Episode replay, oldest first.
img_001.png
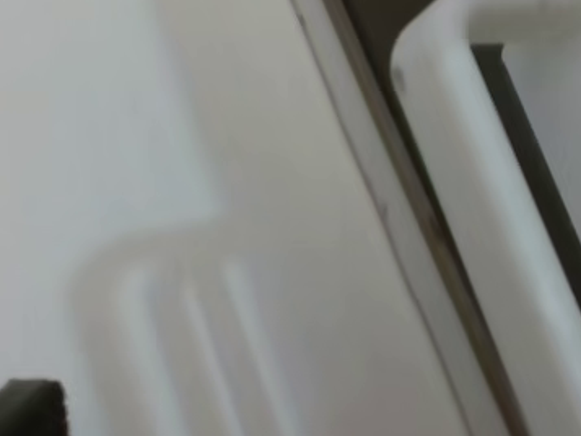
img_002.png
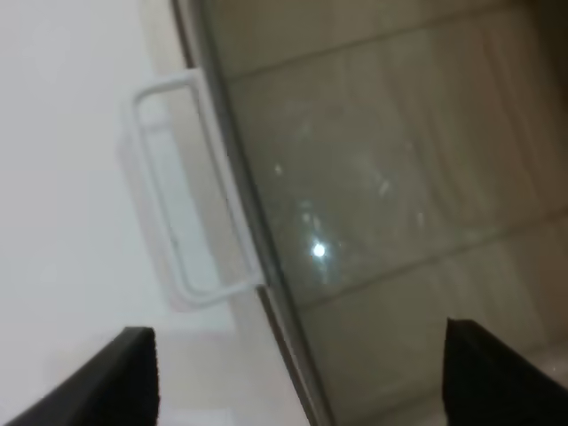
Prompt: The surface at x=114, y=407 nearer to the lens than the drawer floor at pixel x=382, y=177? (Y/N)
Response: Y

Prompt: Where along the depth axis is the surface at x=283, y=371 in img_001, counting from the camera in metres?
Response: 0.153

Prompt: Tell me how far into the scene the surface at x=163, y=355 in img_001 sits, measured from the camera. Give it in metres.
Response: 0.147

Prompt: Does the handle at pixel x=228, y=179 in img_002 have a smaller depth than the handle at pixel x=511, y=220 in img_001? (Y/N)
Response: N

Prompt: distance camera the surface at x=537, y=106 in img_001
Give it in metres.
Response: 0.129

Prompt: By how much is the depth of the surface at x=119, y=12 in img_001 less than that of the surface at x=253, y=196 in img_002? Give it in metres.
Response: 0.105

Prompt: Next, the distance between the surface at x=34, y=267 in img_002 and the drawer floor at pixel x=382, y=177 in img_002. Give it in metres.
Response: 0.180

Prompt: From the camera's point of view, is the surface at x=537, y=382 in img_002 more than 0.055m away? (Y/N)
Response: Y

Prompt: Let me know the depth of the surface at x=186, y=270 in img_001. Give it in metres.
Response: 0.154

